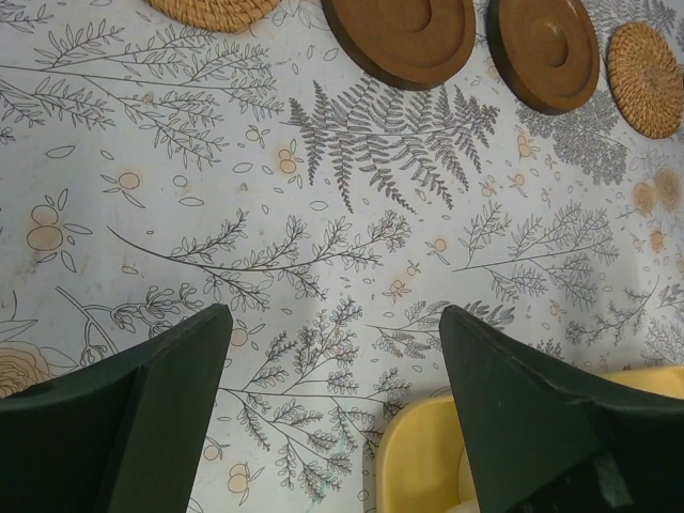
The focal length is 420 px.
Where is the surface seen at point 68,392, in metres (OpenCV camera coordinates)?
(-0.048, 0.023, 0.072)

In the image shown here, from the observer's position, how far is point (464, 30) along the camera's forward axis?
0.899ft

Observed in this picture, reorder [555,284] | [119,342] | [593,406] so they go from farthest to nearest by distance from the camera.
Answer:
[555,284] > [119,342] > [593,406]

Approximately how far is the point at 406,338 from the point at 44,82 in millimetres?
218

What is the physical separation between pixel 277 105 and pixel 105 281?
12.4 cm

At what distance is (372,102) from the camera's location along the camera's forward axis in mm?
251

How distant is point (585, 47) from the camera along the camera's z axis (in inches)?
12.86

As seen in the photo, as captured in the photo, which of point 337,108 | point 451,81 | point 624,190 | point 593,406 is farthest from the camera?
point 624,190

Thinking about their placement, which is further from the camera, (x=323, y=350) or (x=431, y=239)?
(x=431, y=239)

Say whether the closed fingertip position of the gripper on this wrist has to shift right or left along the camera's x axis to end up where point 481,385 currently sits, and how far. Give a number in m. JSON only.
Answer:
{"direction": "right", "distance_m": 0.039}

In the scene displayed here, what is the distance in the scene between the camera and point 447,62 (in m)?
0.266

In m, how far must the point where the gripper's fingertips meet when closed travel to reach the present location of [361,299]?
0.086

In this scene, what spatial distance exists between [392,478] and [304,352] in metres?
0.084

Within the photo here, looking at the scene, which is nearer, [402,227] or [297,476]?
[297,476]

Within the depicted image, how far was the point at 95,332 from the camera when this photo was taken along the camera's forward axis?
0.180m

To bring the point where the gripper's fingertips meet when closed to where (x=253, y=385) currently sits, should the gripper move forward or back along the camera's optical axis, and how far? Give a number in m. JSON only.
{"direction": "forward", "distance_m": 0.056}

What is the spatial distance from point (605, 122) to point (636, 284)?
13.8 centimetres

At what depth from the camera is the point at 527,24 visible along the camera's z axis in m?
0.305

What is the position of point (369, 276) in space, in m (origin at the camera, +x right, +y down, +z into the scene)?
(0.014, 0.008, 0.238)

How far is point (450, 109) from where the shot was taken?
27.6cm

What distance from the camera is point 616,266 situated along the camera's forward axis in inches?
13.04

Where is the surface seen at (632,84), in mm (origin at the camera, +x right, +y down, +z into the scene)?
(250, -154, 357)

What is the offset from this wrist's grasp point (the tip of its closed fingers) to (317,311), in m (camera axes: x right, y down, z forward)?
(-0.011, 0.008, 0.074)

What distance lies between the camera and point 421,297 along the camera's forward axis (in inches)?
9.89

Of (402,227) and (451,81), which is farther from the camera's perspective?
(451,81)

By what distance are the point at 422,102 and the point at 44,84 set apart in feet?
0.667

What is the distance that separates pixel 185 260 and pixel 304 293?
0.202 feet
